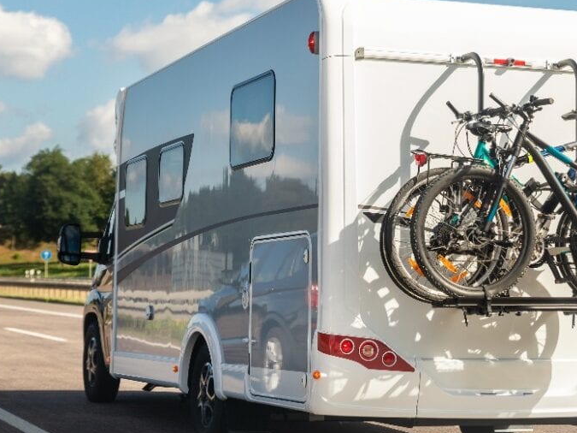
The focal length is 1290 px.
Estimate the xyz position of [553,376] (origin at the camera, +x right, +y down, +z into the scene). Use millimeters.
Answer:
(1596, 960, 7730)

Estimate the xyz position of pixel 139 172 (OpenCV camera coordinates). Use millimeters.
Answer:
(-1279, -379, 11097)

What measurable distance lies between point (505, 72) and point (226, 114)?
2.12 m

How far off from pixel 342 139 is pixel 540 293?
152 cm

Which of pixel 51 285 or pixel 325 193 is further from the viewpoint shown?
pixel 51 285

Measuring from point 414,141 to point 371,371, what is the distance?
1391mm

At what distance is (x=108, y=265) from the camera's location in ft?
39.8

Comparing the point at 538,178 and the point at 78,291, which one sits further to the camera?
the point at 78,291

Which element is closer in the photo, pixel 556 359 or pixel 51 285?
pixel 556 359

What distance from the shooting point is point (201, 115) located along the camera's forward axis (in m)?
9.53

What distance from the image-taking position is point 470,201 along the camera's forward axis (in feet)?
23.9

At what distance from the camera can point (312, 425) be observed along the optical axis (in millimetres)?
10992

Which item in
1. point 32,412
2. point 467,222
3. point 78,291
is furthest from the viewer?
point 78,291

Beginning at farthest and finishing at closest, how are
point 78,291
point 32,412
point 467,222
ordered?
point 78,291 > point 32,412 > point 467,222

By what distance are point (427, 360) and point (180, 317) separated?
2.88 meters

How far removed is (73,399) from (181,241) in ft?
13.1

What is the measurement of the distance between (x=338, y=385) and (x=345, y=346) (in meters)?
0.22

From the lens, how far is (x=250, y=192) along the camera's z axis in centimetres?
861

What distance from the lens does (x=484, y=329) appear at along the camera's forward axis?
25.0 ft

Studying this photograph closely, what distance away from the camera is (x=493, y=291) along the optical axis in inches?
284

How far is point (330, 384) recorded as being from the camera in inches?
288

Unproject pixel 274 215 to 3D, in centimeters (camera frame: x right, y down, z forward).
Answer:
(-9, -1, 815)

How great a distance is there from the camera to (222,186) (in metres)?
9.07
